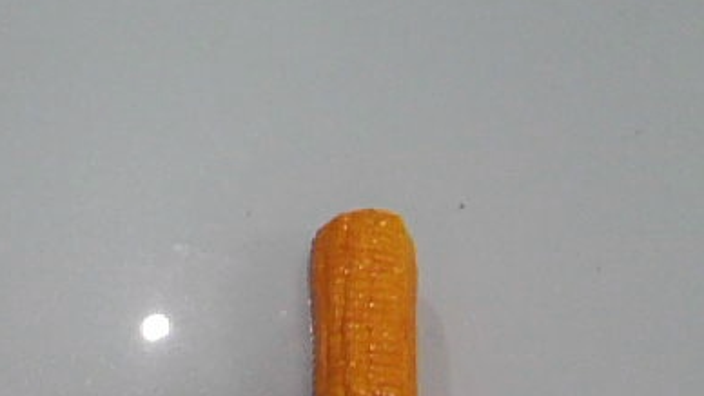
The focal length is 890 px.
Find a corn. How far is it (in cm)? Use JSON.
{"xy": [369, 304], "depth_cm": 33.6}
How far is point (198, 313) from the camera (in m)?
0.40
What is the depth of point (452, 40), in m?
0.48
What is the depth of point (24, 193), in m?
0.45
